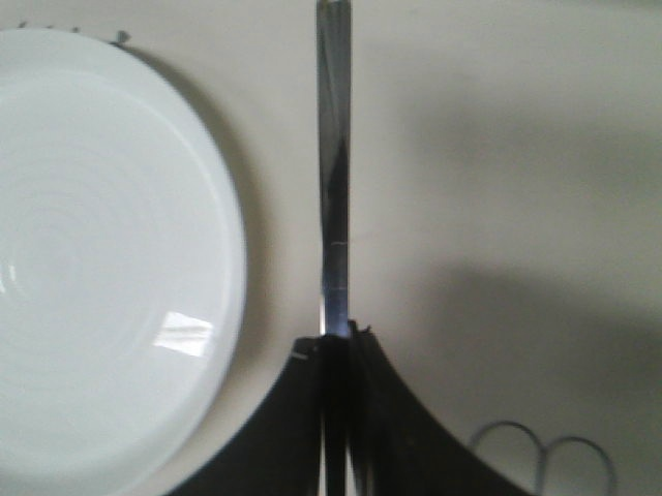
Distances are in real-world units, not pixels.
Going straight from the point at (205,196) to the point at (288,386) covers 12 cm.
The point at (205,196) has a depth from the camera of 19 cm.
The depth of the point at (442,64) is 19 cm.
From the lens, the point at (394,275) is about 19 cm away.
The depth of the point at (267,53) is 20 cm.
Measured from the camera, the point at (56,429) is 20 cm away.
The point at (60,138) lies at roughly 21 cm from the camera.
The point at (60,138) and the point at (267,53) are 9 cm apart.
